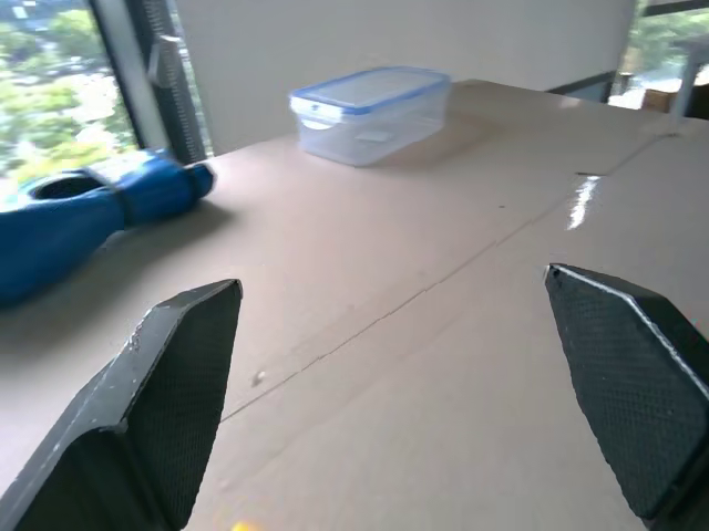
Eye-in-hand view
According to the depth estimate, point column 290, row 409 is 10 inches from the camera.
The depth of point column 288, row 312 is 13 inches.
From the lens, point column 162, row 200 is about 17 inches away.
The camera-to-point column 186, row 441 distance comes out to 3 inches.
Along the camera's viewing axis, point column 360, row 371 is 11 inches out.
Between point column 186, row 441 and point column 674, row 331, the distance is 3 inches.
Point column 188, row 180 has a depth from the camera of 18 inches.
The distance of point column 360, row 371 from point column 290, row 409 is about 2 inches.
